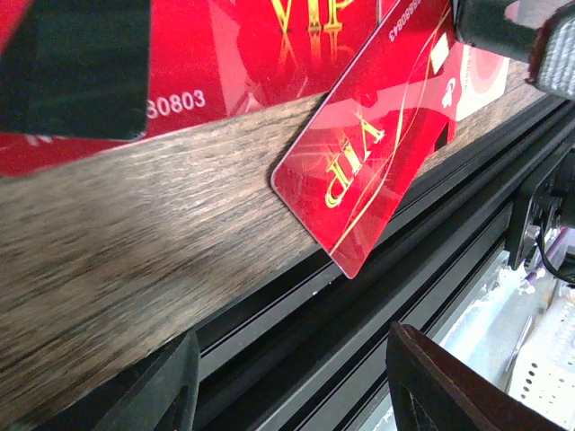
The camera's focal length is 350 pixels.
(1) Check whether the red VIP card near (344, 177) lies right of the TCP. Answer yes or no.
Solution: yes
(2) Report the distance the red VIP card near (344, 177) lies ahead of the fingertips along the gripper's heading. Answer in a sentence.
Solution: Looking down the gripper's axis, the fingertips are behind the red VIP card near (344, 177) by 2.0 centimeters.
